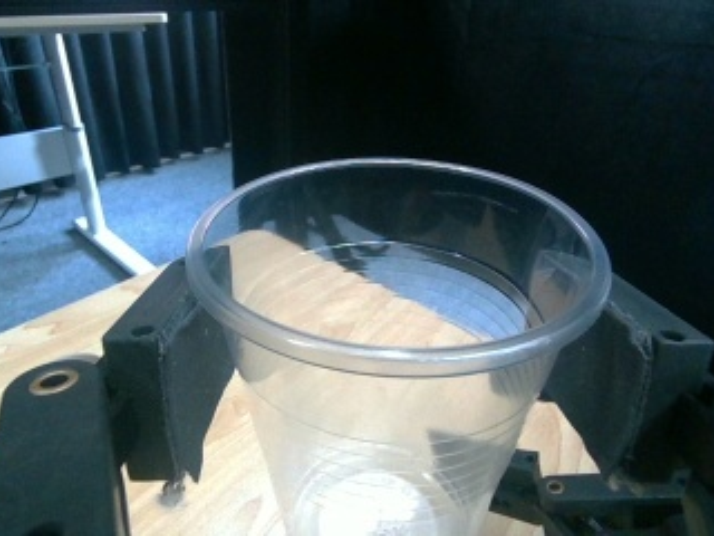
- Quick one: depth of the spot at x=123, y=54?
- 1.92m
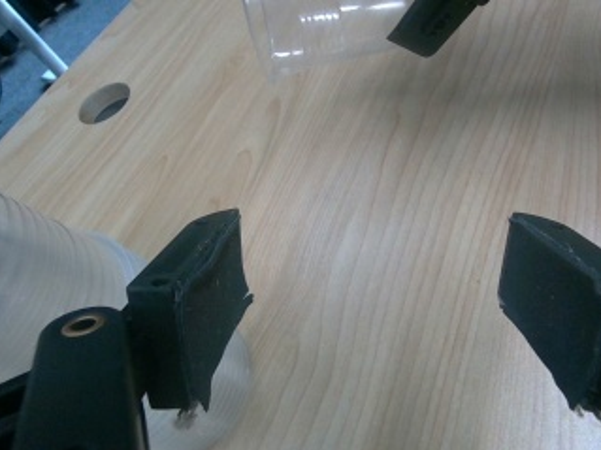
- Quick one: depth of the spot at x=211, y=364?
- 0.08m
